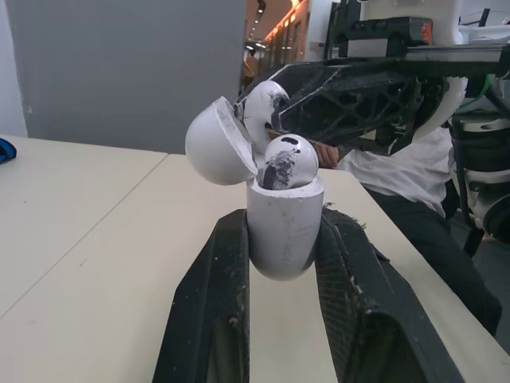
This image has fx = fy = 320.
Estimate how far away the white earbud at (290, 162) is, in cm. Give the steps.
Physical size ≈ 1.4 cm
Edges: (290, 134), (290, 188)
Apparent size = 188 - 134 = 54 px
Distance = focal length * physical size / apparent size = 320 * 1.4 / 54 = 8.3 cm
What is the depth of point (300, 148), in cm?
7.7
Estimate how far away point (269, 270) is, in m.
0.084
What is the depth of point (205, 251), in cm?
7.2
